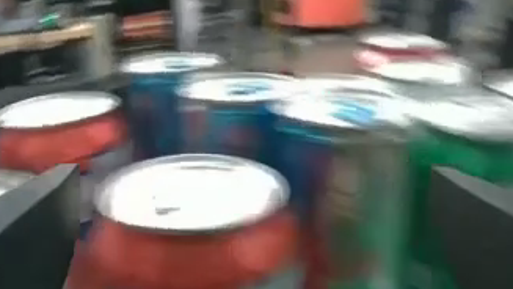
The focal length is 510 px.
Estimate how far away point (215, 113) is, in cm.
21.4
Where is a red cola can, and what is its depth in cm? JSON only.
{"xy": [196, 230], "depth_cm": 15.7}
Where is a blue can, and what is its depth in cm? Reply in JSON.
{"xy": [159, 71], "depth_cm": 27.0}
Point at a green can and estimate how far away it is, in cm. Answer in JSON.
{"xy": [490, 139], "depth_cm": 18.7}
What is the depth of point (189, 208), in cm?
16.8
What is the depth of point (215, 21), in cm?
401.3
